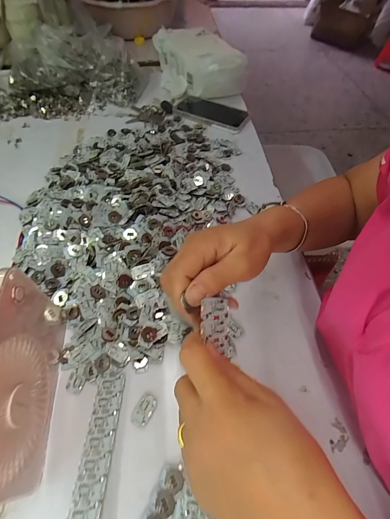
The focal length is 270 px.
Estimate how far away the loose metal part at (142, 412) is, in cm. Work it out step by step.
Endpoints: (154, 395), (134, 425)
Physical span ≈ 3.8 cm
Span in pixels = √((154 − 134)² + (425 − 395)²) = 36 px
Depth = focal length × physical span ÷ span in pixels = 270 × 3.8 ÷ 36 = 28.5 cm
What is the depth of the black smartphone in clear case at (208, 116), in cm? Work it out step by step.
Endpoints: (178, 103), (245, 123)
Physical span ≈ 15.9 cm
Span in pixels = √((245 − 178)² + (123 − 103)²) = 70 px
Depth = focal length × physical span ÷ span in pixels = 270 × 15.9 ÷ 70 = 61.3 cm
